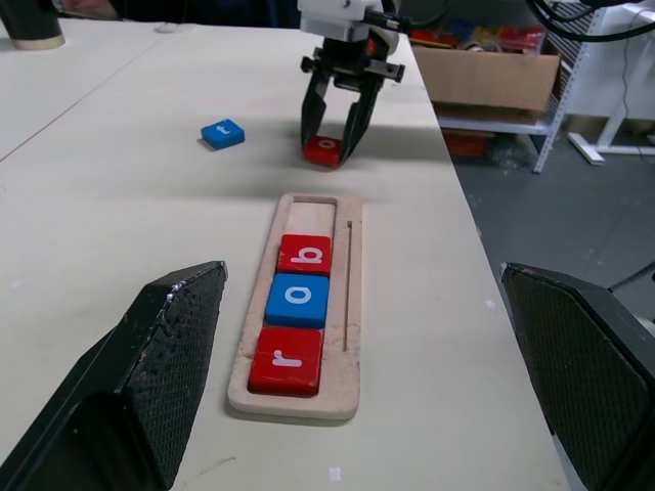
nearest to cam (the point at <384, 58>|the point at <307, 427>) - The point at <307, 427>.
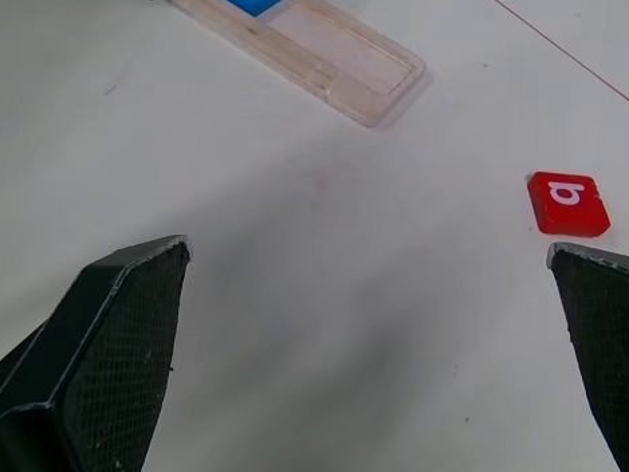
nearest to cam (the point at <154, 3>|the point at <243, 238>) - The point at <243, 238>.
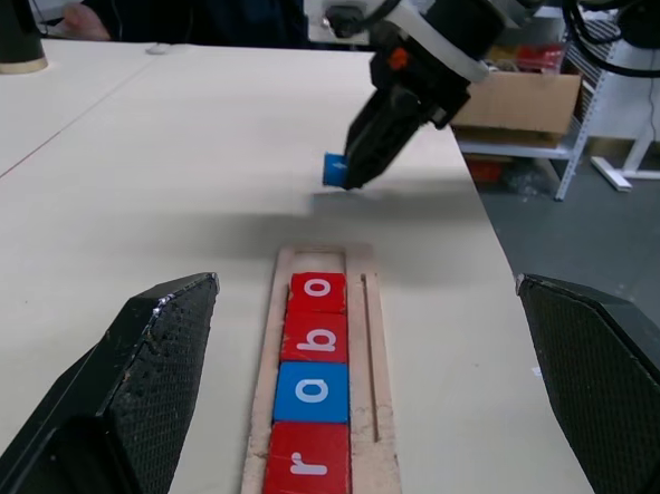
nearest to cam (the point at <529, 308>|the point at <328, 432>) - The point at <529, 308>.
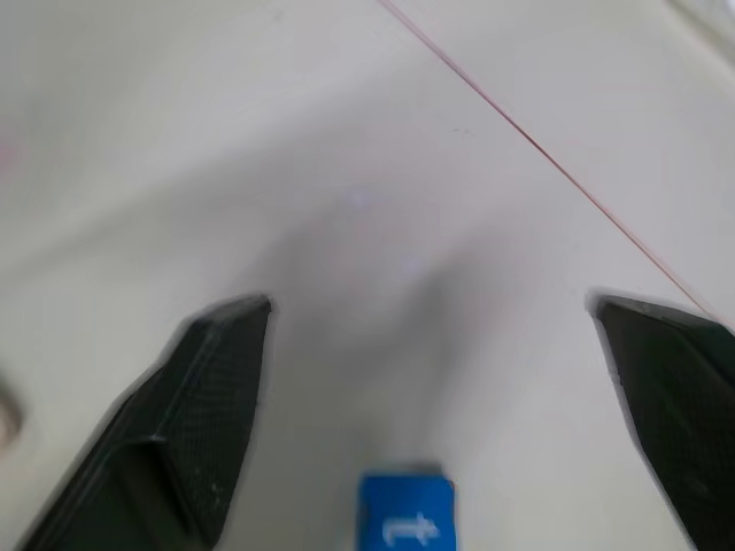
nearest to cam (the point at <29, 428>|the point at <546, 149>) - The point at <29, 428>.
